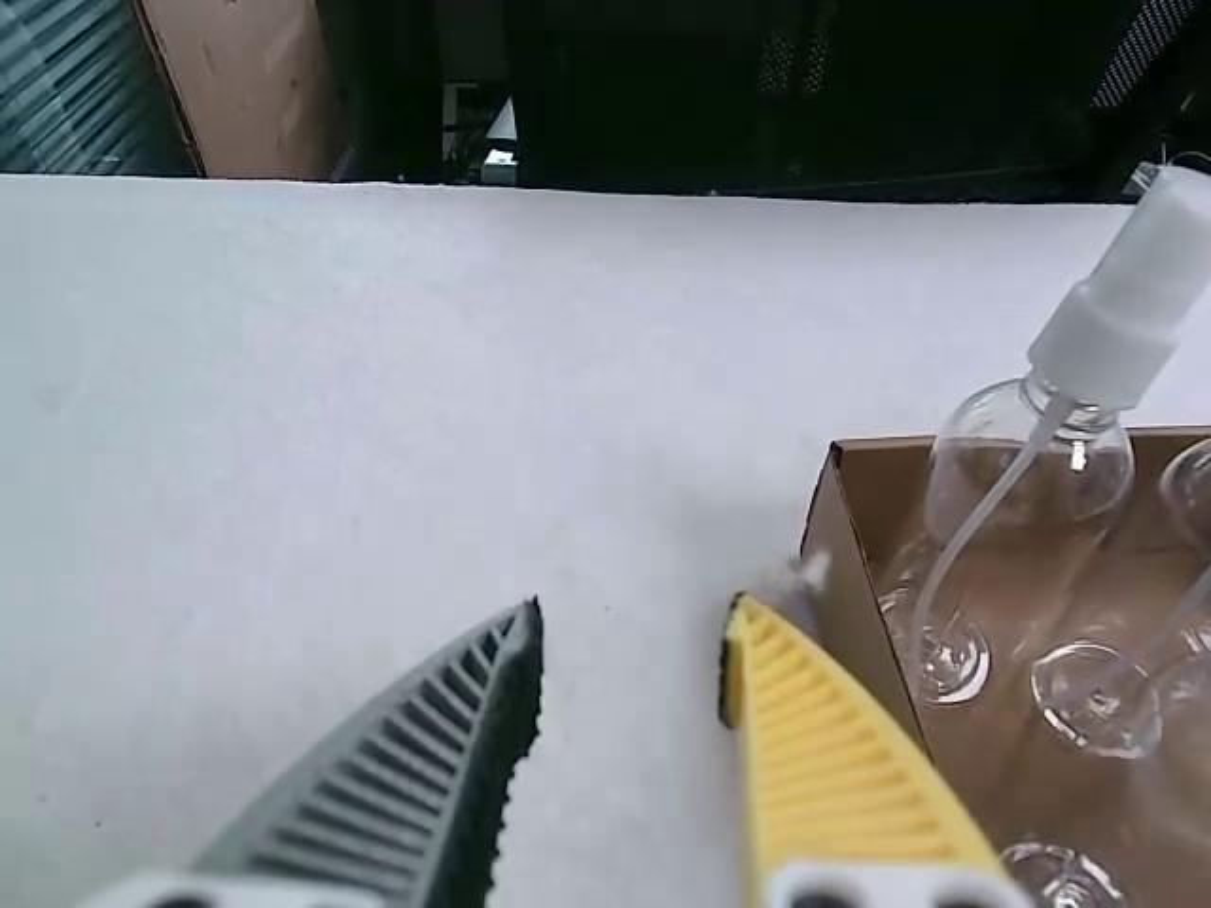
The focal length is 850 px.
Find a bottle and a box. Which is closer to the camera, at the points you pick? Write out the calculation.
Bottle: pixel (1032, 464), depth ≈ 18.8 cm
Box: pixel (1024, 784), depth ≈ 22.8 cm
Depths: 18.8 < 22.8
Answer: bottle
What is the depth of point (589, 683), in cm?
24.6
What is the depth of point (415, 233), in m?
0.41
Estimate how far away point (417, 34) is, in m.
1.33
